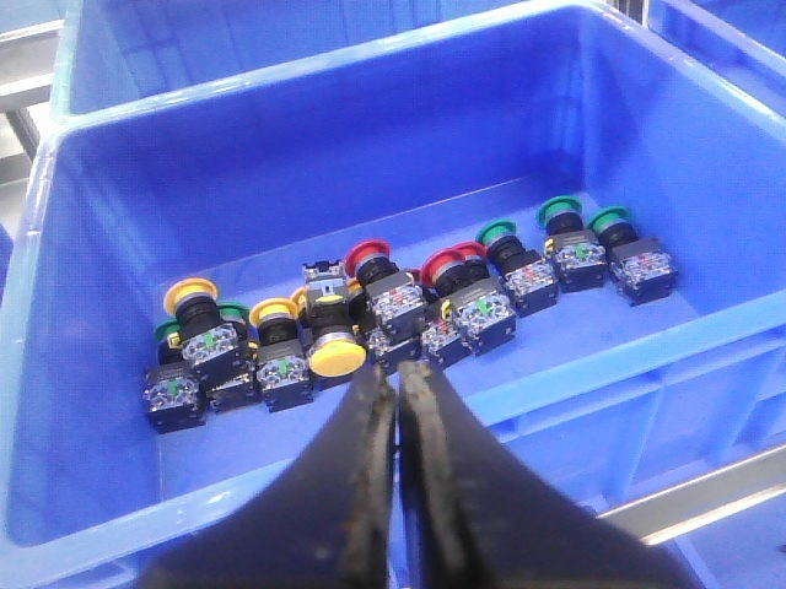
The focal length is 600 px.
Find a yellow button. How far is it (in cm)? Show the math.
Pixel: (339, 356)
Edges: (310, 358), (365, 358)
Apparent span = 365 − 310 = 55 px
True span ≈ 3.7 cm
Distance = focal length × true span ÷ apparent span = 600 × 3.7 ÷ 55 = 40.4 cm
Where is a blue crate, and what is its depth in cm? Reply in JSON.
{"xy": [735, 37], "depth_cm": 41.1}
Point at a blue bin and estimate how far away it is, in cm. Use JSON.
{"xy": [413, 138], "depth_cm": 50.9}
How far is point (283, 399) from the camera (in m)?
0.422
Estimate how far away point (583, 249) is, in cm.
46.5
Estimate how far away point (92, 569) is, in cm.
21.3
